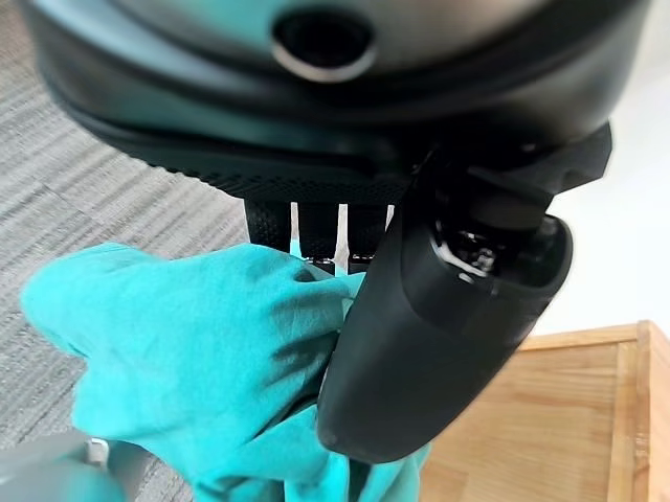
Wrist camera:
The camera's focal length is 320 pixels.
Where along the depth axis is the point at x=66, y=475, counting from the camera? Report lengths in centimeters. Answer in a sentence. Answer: The camera is separated from the point at x=66, y=475 by 12.1 centimeters.
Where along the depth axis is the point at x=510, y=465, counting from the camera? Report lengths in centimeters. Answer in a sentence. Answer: The camera is separated from the point at x=510, y=465 by 38.8 centimeters.
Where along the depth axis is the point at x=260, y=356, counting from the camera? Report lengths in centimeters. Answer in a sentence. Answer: The camera is separated from the point at x=260, y=356 by 8.1 centimeters.
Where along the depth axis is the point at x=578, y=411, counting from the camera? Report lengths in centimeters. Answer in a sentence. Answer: The camera is separated from the point at x=578, y=411 by 35.9 centimeters.
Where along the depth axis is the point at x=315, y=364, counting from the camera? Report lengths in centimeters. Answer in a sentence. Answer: The camera is separated from the point at x=315, y=364 by 8.5 centimeters.
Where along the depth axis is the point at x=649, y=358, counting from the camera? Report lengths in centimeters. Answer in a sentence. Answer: The camera is separated from the point at x=649, y=358 by 33.2 centimeters.
